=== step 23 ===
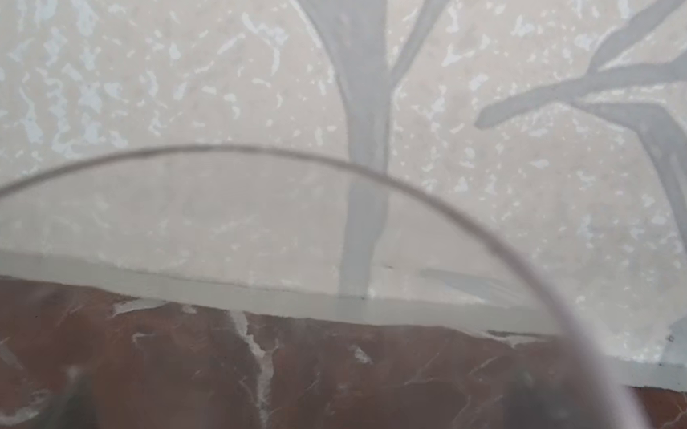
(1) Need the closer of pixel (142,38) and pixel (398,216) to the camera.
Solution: Pixel (142,38)
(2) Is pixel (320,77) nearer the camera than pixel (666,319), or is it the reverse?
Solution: Pixel (320,77)
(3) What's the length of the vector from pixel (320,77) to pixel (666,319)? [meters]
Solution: Around 0.261 m
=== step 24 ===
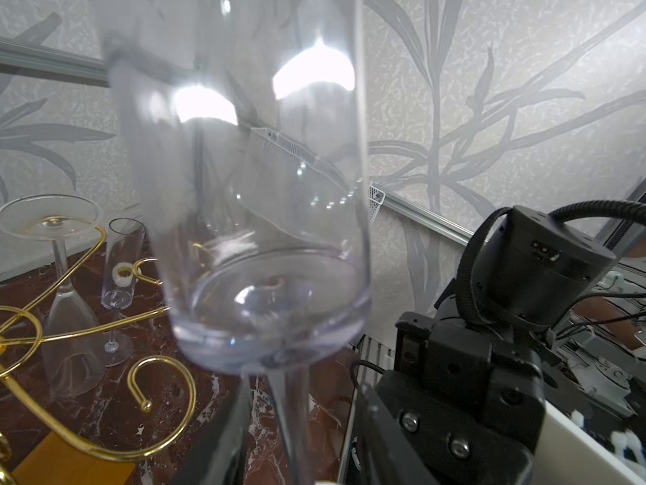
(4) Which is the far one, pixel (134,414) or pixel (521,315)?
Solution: Pixel (134,414)
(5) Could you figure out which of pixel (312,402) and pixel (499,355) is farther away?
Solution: Pixel (312,402)
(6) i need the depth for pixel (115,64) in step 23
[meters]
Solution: Around 0.293 m
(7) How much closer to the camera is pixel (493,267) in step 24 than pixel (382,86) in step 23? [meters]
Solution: 0.112 m
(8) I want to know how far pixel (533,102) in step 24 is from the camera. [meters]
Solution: Around 0.565 m
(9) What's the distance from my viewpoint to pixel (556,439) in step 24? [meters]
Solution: Around 0.125 m
